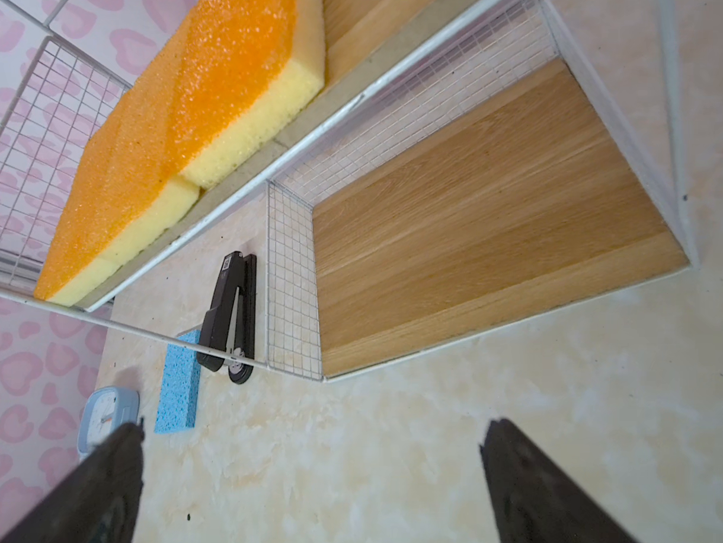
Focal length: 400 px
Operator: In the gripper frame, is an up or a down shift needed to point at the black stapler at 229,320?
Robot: Down
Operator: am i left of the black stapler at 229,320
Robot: No
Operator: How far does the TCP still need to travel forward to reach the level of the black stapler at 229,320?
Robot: About 322mm
